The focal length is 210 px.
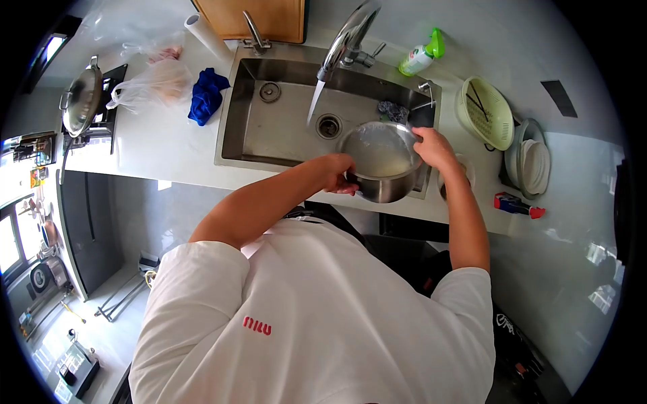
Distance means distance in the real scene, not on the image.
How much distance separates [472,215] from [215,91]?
76.6 centimetres

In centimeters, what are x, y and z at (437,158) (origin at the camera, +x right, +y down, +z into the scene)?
(25.9, -11.2, 37.1)

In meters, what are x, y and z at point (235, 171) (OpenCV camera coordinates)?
(-0.266, -0.136, 0.652)

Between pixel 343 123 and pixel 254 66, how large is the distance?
444 millimetres

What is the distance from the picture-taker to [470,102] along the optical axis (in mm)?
561

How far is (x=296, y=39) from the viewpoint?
0.47 metres

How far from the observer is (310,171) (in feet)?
1.30

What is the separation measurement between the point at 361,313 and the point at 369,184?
37.1 cm

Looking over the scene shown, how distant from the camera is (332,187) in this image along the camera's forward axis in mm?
454

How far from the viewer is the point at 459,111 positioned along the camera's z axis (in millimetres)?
548

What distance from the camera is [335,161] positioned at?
41.9 centimetres

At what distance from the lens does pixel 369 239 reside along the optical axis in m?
1.52

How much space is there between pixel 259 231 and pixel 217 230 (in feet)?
0.32

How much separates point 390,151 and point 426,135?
6.19 inches

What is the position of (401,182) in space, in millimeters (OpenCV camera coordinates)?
(223, -74, 495)

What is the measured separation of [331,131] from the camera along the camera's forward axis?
2.805 feet

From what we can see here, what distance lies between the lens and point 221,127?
58.2cm

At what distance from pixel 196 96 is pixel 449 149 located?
2.423ft
